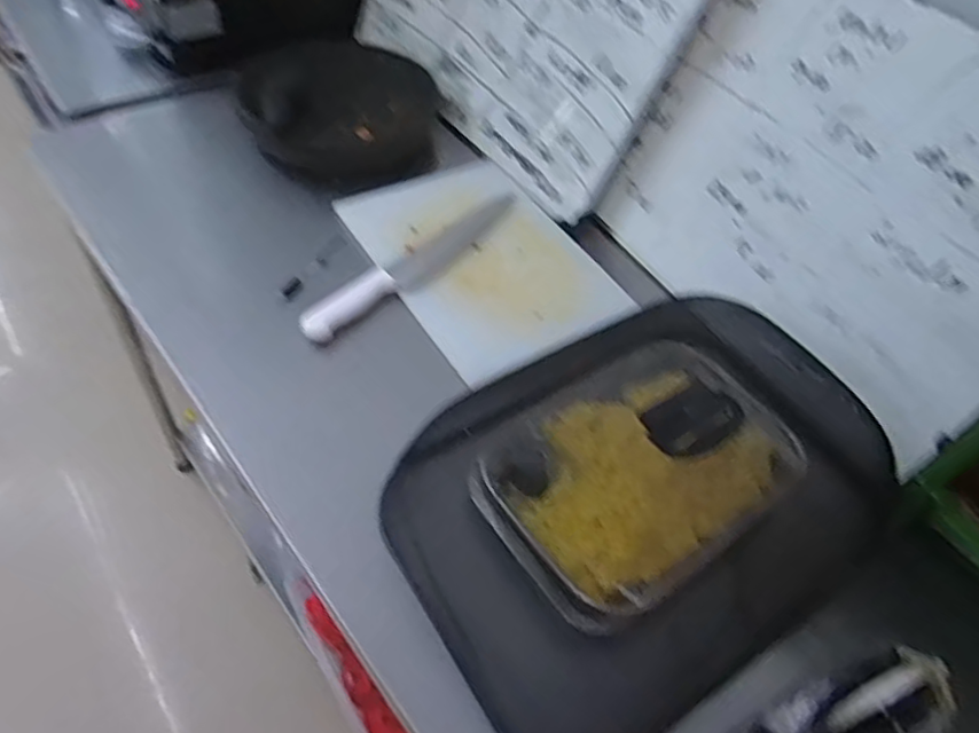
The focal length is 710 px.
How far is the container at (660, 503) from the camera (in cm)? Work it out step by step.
Endpoints: (521, 567), (745, 388)
Actual size ≈ 28.2 cm
Size in the image = √((745 - 521)² + (567 - 388)²) = 287 px
Depth = focal length × actual size / size in the image = 710 × 28.2 / 287 = 69.8 cm
